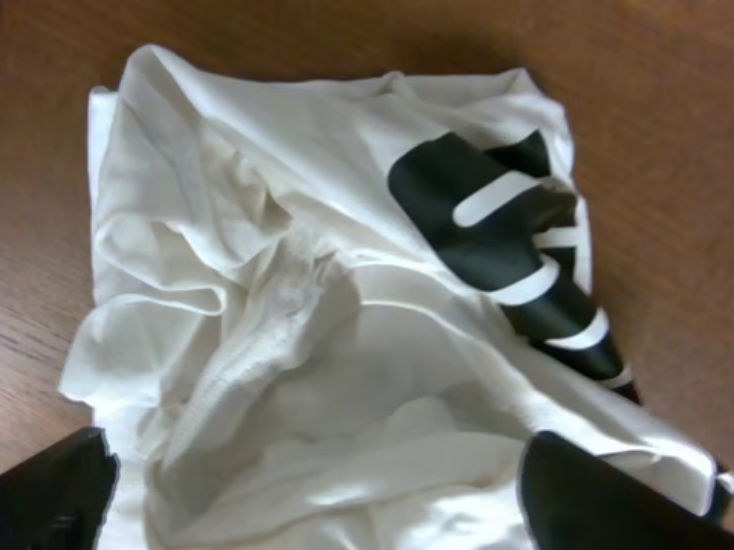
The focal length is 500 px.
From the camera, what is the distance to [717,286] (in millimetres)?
221

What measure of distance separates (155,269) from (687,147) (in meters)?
0.215

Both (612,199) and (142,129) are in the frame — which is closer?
(142,129)

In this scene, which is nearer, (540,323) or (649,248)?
(540,323)

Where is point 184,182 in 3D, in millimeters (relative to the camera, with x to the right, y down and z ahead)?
(-64, -32, 167)

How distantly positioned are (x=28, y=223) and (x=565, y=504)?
0.256 m

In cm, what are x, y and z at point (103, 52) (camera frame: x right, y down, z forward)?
(-12.3, -10.4, 21.9)

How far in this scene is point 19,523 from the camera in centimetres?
6.2

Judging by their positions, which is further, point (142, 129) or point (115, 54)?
point (115, 54)

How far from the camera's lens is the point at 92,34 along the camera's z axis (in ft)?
0.715

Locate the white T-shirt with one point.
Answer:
(320, 306)

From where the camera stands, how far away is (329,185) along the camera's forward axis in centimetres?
16.5

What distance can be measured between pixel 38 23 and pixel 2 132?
55 millimetres

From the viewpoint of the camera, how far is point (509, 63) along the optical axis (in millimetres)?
213

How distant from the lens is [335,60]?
0.707 ft

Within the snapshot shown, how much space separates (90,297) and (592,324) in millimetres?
220

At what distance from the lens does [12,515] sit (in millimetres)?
61

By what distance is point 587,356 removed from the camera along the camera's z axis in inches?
6.75
